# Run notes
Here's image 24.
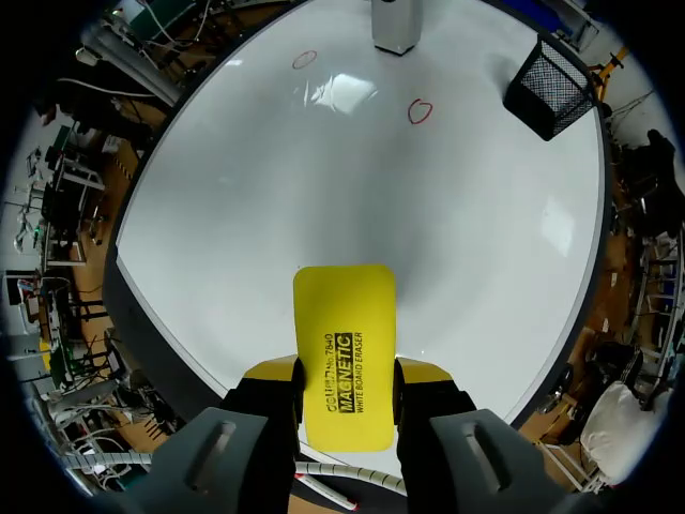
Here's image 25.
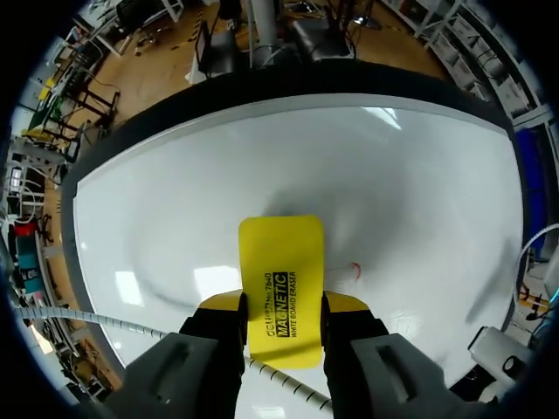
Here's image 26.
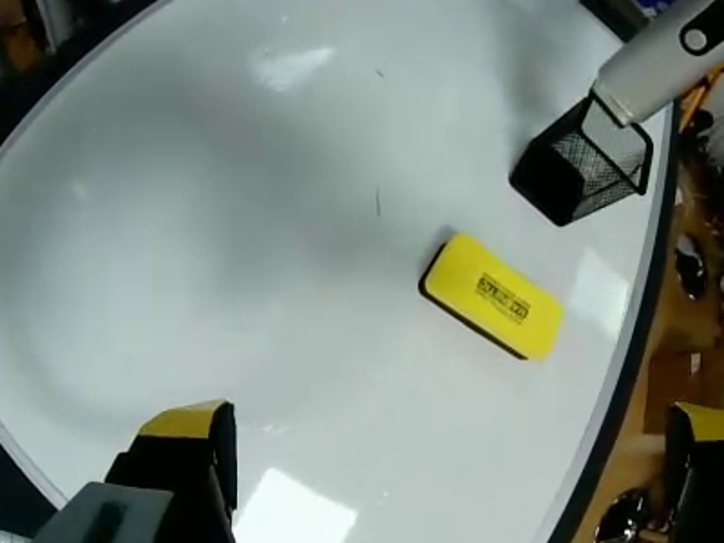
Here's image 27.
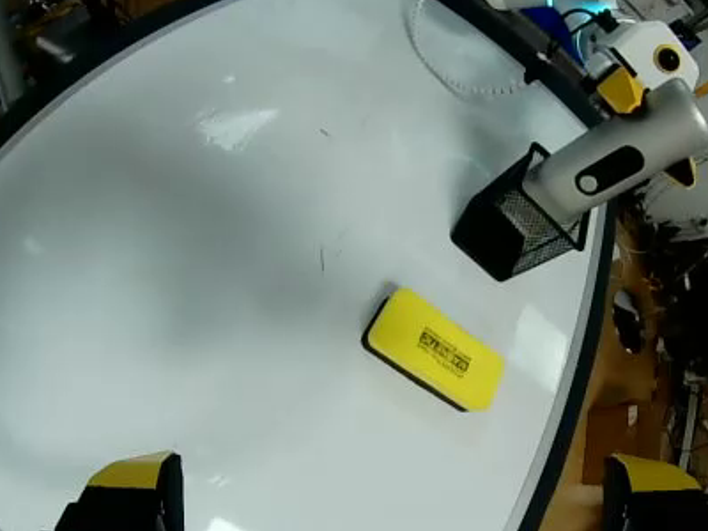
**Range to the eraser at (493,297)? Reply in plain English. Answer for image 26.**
About 258 mm from the camera.

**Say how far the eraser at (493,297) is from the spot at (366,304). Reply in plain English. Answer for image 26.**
I get 89 mm.

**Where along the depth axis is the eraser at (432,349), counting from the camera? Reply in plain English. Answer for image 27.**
Close to 261 mm.

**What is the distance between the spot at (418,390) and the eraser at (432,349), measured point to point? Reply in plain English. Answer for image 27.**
Estimated: 36 mm.

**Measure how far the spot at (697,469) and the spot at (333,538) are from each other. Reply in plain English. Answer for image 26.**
Around 241 mm, point to point.

